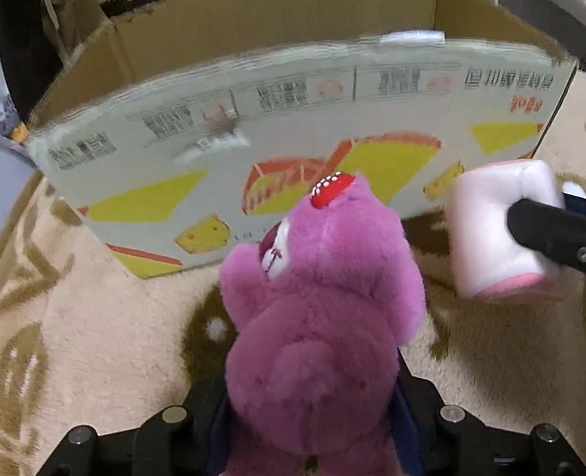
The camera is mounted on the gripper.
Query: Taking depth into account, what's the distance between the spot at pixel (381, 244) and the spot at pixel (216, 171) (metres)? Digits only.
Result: 0.074
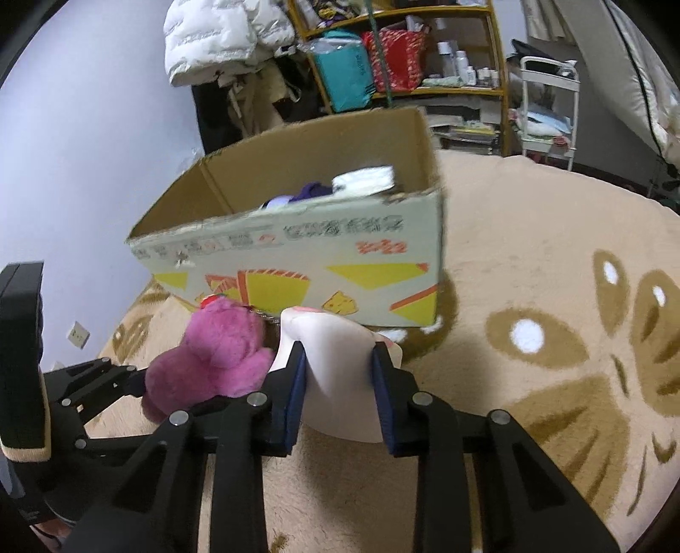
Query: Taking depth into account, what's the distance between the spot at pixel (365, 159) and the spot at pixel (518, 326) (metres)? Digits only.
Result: 0.194
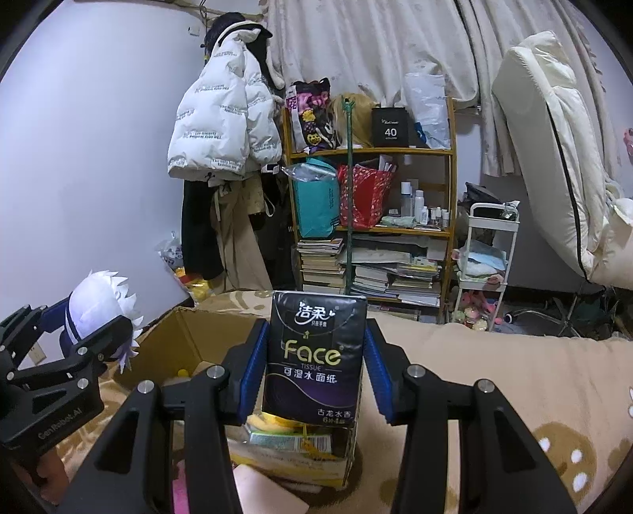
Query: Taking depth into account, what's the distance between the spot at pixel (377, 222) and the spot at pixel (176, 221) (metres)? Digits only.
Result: 0.992
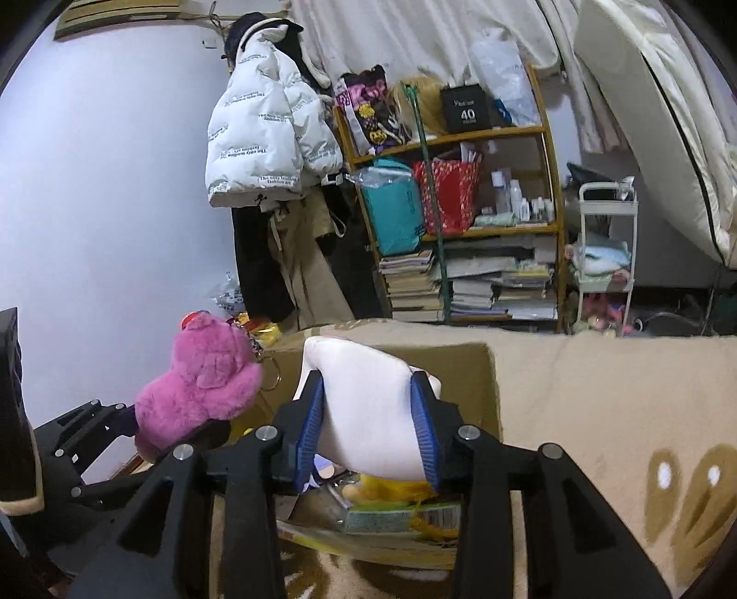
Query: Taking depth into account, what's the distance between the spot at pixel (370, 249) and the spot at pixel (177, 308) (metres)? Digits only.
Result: 0.828
